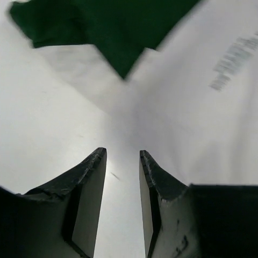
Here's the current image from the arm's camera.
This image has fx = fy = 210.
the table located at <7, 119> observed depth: 270 mm
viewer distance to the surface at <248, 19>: 269 mm
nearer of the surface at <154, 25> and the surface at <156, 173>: the surface at <156, 173>
